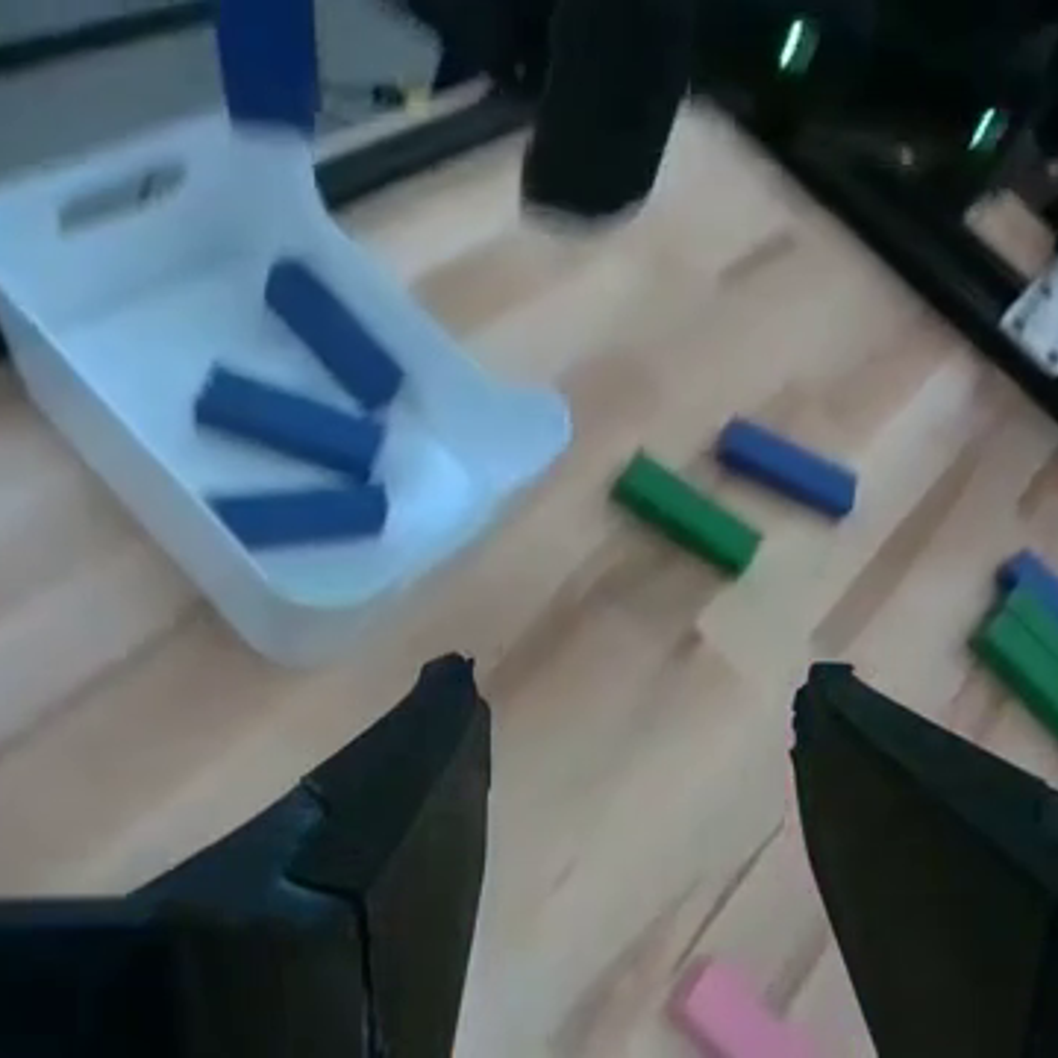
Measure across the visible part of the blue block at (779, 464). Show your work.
Physical size: about 7.9 cm
Opposite edges: (720, 435), (854, 502)
Size in pixels = sqrt((854 - 720)^2 + (502 - 435)^2) = 150 px
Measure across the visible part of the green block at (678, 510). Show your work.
Physical size: about 7.2 cm
Opposite edges: (624, 473), (750, 560)
Size in pixels = sqrt((750 - 624)^2 + (560 - 473)^2) = 153 px
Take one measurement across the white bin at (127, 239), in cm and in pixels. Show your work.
Physical size: about 14.1 cm
Opposite edges: (102, 476), (360, 247)
Size in pixels = sqrt((360 - 102)^2 + (476 - 247)^2) = 345 px
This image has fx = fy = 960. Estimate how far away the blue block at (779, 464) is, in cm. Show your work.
Depth = focal length * physical size / size in pixels = 960 * 7.9 / 150 = 50.6 cm
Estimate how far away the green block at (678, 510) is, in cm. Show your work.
Depth = focal length * physical size / size in pixels = 960 * 7.2 / 153 = 45.2 cm
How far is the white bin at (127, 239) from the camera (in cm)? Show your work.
Depth = focal length * physical size / size in pixels = 960 * 14.1 / 345 = 39.2 cm
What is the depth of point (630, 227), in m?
0.56
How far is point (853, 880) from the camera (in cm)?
8.7
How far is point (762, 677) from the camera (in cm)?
43.8
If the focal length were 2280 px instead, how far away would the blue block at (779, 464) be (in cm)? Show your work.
Depth = focal length * physical size / size in pixels = 2280 * 7.9 / 150 = 120.1 cm
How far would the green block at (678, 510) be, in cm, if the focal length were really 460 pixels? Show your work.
Depth = focal length * physical size / size in pixels = 460 * 7.2 / 153 = 21.6 cm
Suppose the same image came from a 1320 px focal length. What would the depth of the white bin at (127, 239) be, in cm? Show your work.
Depth = focal length * physical size / size in pixels = 1320 * 14.1 / 345 = 53.9 cm
